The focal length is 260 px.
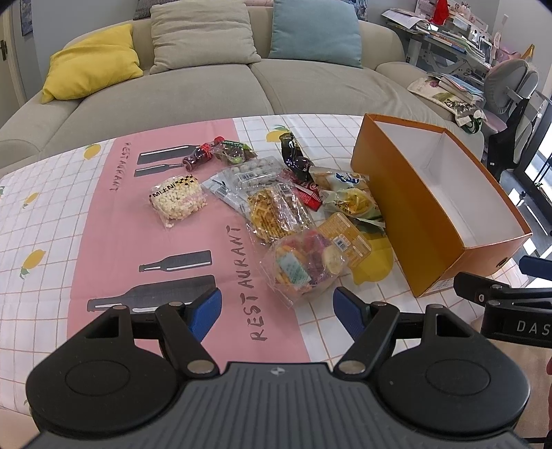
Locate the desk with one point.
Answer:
[52,242]

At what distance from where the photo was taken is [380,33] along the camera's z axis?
1059mm

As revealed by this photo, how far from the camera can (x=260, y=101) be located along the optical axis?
67.0cm

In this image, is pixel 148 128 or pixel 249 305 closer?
pixel 249 305

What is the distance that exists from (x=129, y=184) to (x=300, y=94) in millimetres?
555

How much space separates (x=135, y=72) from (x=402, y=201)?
1.01 m

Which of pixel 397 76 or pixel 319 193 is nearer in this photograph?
pixel 319 193

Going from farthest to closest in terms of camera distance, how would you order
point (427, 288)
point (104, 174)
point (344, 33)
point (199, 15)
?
point (344, 33), point (199, 15), point (104, 174), point (427, 288)

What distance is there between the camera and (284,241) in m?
0.28

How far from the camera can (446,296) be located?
31.0 centimetres

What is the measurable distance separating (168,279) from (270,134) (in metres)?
0.37

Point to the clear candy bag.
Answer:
(304, 264)

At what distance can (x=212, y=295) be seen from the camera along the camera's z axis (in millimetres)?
123

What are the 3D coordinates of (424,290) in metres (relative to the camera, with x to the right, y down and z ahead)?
(0.190, 0.077, 0.289)

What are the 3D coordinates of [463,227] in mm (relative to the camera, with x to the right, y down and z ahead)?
(359, -7, 404)

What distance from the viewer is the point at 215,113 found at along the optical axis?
592 mm

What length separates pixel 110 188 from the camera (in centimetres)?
39.0

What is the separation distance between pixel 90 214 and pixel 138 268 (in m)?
0.16

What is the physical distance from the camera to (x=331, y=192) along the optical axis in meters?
0.37
